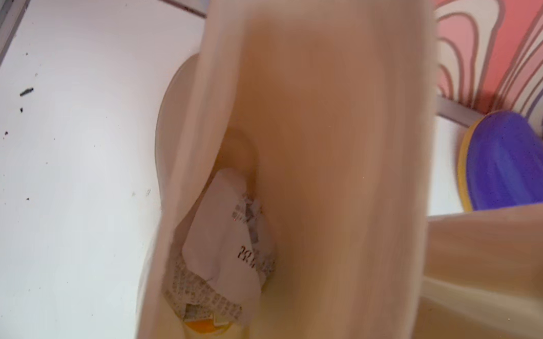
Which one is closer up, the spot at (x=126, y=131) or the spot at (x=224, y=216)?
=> The spot at (x=224, y=216).
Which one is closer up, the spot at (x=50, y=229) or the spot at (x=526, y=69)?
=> The spot at (x=50, y=229).
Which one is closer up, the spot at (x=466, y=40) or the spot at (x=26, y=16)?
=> The spot at (x=26, y=16).
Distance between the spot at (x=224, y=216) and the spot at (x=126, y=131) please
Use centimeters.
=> 19.4cm.
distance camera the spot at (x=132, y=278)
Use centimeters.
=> 29.2cm.
